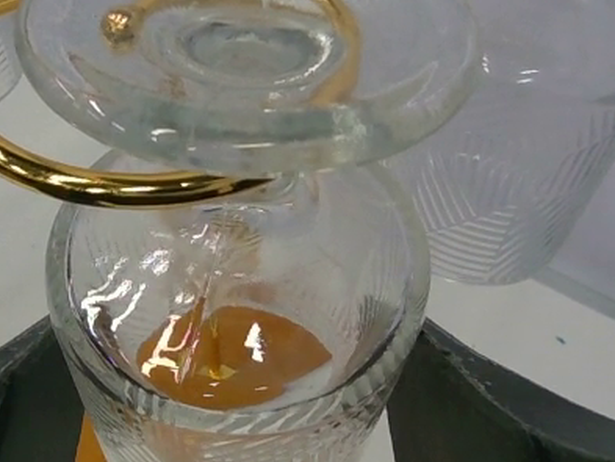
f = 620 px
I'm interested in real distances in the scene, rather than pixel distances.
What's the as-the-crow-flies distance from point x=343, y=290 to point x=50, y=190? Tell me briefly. Somewhere around 5.8 centimetres.
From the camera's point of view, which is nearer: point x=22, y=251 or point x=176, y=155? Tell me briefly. Point x=176, y=155 is nearer.
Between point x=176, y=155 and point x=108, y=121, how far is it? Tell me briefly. About 0.9 centimetres.
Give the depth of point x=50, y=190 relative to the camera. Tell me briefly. 6.8 centimetres, roughly.
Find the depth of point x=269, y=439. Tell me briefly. Point x=269, y=439 sits about 9.8 centimetres away.
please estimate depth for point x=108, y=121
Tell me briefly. I'd say 6.9 centimetres.
